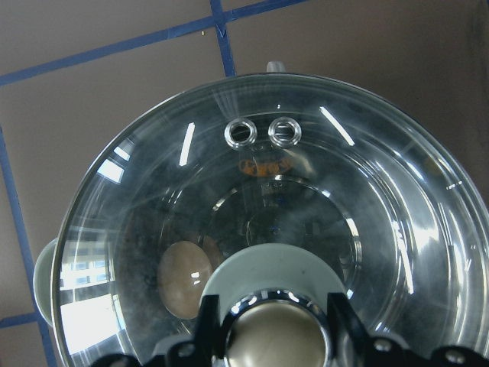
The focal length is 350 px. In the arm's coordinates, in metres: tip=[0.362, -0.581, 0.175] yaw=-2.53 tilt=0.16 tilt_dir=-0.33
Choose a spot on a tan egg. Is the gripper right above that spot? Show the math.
Tan egg: pixel (184, 267)
Going straight down, the gripper lands at: (273, 314)
Error right in the image ≈ -0.070 m
Error up in the image ≈ 0.000 m
Image right, in the arm's axes = (cos(yaw), sin(yaw)) = (cos(-2.53), sin(-2.53)) = (-0.819, -0.574)
Image up, in the arm's axes = (-sin(yaw), cos(yaw)) = (0.574, -0.819)
Move = error right · image right + error up · image up = -0.070 · (-0.819, -0.574) + 0.000 · (0.574, -0.819) = (0.057, 0.040) m
Target = tip + move = (0.362, -0.581) + (0.057, 0.040) = (0.419, -0.541) m
Distance to move = √(0.057² + 0.040²) = 0.070 m
Lined up (within 0.02 m)? 0.070 ≥ 0.02, so no
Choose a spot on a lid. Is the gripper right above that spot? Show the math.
Lid: pixel (350, 210)
Going straight down, the gripper lands at: (273, 314)
Error right in the image ≈ 0.057 m
Error up in the image ≈ 0.041 m
Image right, in the arm's axes = (cos(yaw), sin(yaw)) = (cos(-2.53), sin(-2.53)) = (-0.819, -0.574)
Image up, in the arm's axes = (-sin(yaw), cos(yaw)) = (0.574, -0.819)
Move = error right · image right + error up · image up = 0.057 · (-0.819, -0.574) + 0.041 · (0.574, -0.819) = (-0.023, -0.066) m
Target = tip + move = (0.362, -0.581) + (-0.023, -0.066) = (0.339, -0.647) m
Distance to move = √((-0.023)² + (-0.066)²) = 0.070 m
Lined up (within 0.02 m)? 0.070 ≥ 0.02, so no
